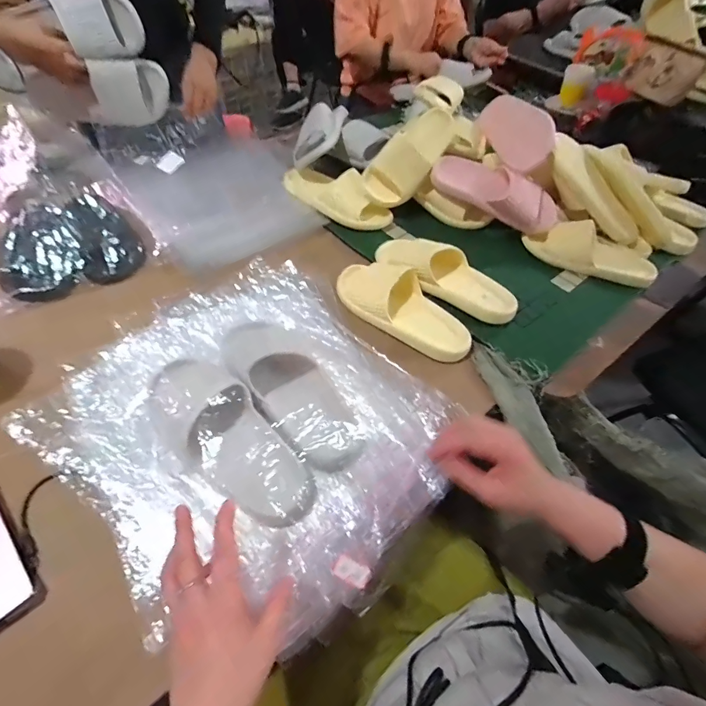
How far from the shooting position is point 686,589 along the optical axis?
375mm

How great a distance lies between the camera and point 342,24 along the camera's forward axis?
1.261m

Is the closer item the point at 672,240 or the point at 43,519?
the point at 43,519

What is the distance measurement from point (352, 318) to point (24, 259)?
0.564 m

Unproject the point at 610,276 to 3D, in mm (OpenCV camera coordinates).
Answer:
(511, -152, 771)

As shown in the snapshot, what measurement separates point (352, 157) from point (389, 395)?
0.642 meters

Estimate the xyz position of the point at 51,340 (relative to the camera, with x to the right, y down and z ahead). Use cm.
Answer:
(-52.4, -2.2, 67.6)

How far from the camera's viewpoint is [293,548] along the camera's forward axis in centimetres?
42.3

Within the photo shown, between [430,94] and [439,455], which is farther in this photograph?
[430,94]

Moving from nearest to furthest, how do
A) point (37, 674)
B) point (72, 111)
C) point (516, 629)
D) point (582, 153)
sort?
point (37, 674) → point (516, 629) → point (582, 153) → point (72, 111)

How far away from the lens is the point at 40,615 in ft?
1.260

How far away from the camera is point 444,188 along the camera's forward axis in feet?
2.722

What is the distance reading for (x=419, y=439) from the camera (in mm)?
512

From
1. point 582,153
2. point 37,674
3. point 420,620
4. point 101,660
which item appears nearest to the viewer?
point 37,674

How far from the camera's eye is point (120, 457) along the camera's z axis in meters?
0.473

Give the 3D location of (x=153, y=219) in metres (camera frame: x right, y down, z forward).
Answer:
(-0.405, -0.272, 0.788)

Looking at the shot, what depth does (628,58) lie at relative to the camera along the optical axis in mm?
1192

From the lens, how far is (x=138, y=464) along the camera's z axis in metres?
0.470

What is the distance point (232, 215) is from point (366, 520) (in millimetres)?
669

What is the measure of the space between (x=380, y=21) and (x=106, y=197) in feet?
3.524

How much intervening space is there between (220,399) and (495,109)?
91.0cm

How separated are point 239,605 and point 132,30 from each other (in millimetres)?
1091

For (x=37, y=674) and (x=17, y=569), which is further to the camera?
(x=17, y=569)
